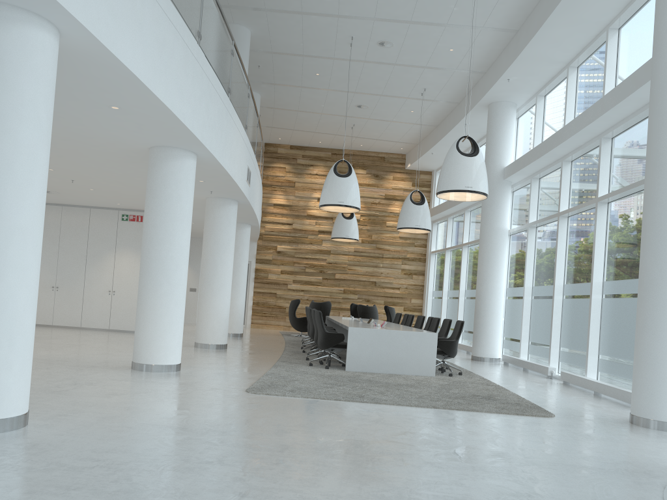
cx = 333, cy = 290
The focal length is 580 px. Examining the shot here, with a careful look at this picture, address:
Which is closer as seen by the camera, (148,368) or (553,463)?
(553,463)

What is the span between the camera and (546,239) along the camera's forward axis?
12240 mm

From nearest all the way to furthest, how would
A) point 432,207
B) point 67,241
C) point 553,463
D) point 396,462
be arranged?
point 396,462, point 553,463, point 67,241, point 432,207

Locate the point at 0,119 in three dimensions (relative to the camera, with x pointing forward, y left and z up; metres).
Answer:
(4.15, 2.39, 1.22)

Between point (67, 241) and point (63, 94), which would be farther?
point (67, 241)

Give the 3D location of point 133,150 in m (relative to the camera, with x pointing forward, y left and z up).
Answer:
(8.29, 2.87, 2.01)

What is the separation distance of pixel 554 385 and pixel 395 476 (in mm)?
6730

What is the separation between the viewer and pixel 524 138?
13969 mm

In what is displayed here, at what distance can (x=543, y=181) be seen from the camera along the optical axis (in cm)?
1262

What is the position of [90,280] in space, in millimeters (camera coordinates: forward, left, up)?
(14469, 6078, 227)

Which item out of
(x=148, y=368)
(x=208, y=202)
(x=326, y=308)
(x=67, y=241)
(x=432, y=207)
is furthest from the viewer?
(x=432, y=207)

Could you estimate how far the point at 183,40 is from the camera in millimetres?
6579

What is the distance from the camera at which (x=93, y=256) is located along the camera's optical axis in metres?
14.5

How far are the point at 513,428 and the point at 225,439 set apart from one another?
2.95 metres

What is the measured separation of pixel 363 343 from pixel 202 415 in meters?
4.55

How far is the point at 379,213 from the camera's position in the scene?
2096cm

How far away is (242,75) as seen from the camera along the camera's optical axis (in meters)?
10.3

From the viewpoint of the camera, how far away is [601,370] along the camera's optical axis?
9.46 metres

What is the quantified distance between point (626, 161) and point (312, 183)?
13.1 m

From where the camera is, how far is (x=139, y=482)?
3.36 meters

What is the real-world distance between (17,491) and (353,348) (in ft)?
22.2

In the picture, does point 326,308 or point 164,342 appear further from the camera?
point 326,308

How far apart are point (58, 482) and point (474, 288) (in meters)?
14.7
